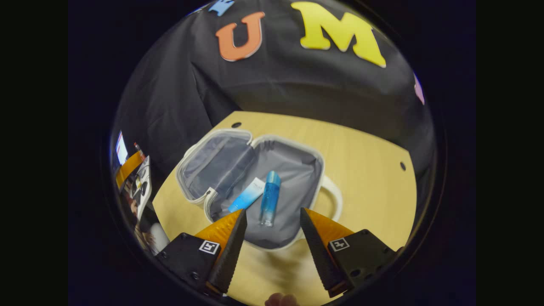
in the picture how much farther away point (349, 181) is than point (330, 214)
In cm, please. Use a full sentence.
Compared with point (330, 214), point (349, 181) is farther from the lens by 4.8 cm.

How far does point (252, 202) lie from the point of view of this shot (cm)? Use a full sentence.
The distance between the lens and point (252, 202) is 31.1 cm.

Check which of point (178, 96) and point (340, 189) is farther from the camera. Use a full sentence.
From the camera's viewpoint, the farther of point (178, 96) and point (340, 189) is point (178, 96).

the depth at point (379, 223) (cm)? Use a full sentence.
Point (379, 223) is at a depth of 22.7 cm.

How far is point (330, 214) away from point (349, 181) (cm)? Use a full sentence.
Point (330, 214) and point (349, 181) sit about 12.1 cm from each other.

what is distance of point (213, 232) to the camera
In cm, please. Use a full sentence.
The camera is separated from point (213, 232) by 9.7 cm.

